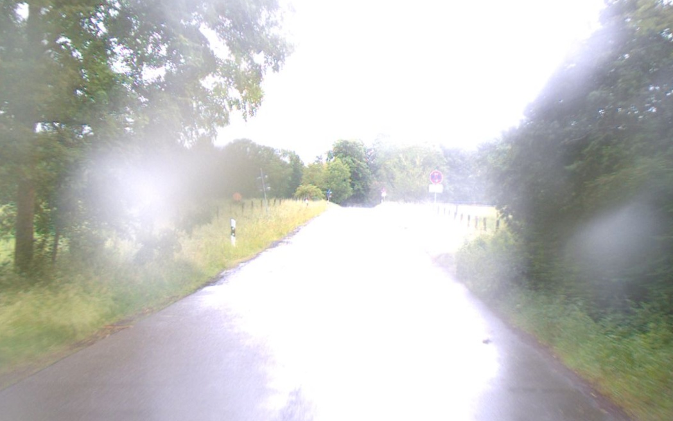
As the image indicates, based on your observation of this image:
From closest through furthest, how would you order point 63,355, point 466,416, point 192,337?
point 466,416
point 63,355
point 192,337

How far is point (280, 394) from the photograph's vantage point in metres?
8.30

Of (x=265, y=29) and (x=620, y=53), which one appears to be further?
(x=265, y=29)

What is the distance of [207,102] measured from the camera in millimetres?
20172

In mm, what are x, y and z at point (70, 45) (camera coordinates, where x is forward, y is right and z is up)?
(18176, -4619, 2736)

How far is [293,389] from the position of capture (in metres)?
8.54

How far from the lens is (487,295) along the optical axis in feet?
56.0

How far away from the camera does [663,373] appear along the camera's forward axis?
8.53 meters

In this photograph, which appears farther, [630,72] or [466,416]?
[630,72]

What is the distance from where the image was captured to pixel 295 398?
8.20 metres

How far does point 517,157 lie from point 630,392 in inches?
240

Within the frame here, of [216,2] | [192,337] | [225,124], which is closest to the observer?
[192,337]

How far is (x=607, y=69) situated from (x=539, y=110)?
103cm

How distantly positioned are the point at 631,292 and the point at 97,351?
5.92 meters

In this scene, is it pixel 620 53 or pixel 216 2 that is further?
pixel 216 2

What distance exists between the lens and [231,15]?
17682 millimetres

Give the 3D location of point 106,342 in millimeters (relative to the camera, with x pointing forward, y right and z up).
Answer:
(11422, -2492, -1368)

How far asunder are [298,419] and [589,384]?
112 inches

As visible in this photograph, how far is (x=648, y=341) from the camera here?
32.0 ft

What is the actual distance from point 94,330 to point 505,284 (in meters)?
6.26

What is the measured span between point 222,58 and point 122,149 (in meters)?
3.48

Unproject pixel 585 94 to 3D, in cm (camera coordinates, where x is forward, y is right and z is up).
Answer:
(1310, 318, 141)

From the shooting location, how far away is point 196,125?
65.3ft
